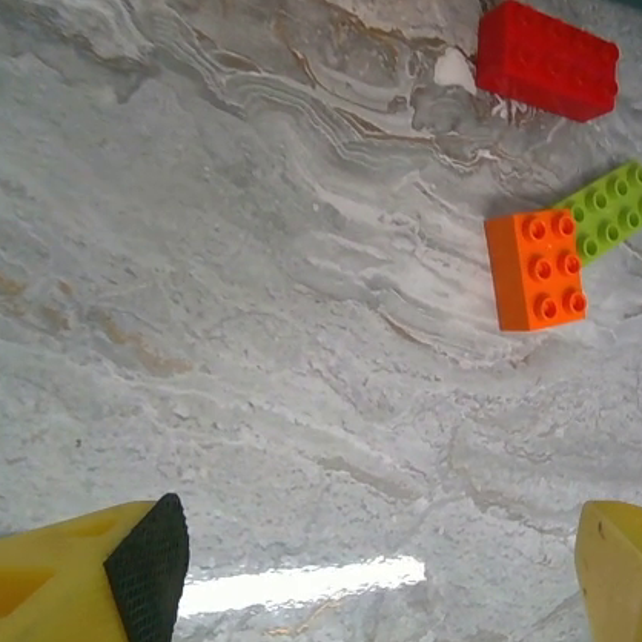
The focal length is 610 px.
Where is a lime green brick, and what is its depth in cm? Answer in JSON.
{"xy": [615, 206], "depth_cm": 27.9}
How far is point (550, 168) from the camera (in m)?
0.276
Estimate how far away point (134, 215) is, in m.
0.193
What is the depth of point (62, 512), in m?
0.180
